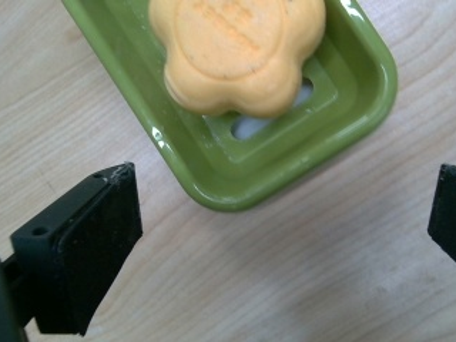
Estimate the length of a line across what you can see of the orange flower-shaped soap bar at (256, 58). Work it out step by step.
True span ≈ 4.8 cm
Opposite edges: (167, 58), (307, 58)
Span in pixels = 307 - 167 = 140 px
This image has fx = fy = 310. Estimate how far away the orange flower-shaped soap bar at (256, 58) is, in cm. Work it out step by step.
Distance = focal length × true span / span in pixels = 310 × 4.8 / 140 = 10.6 cm
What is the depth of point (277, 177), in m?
0.12
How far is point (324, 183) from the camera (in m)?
0.15
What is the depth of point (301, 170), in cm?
11.6
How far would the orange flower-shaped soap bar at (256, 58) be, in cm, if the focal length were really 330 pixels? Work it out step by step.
Distance = focal length × true span / span in pixels = 330 × 4.8 / 140 = 11.3 cm
